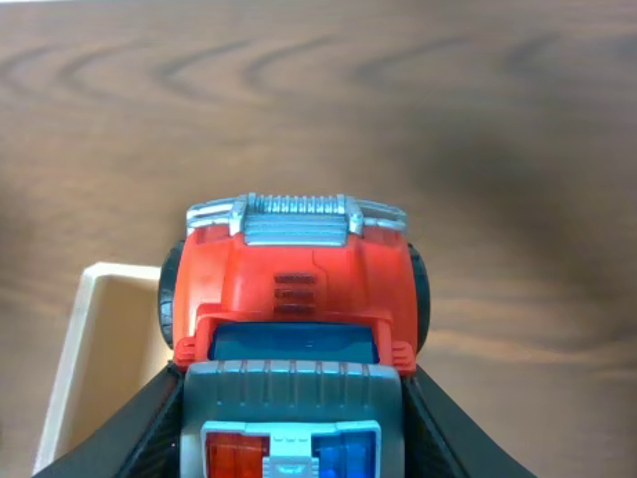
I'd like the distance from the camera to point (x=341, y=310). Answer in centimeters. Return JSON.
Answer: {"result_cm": 8.8}
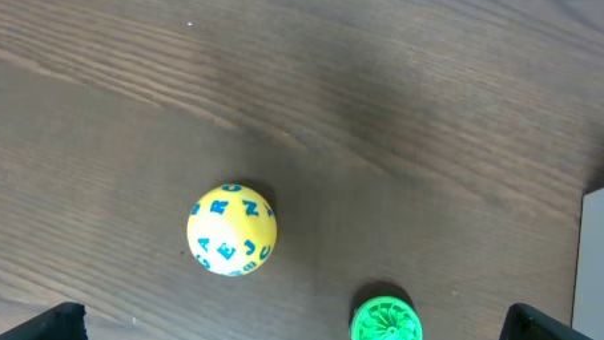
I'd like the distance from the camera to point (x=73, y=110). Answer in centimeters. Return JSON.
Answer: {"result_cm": 38.0}
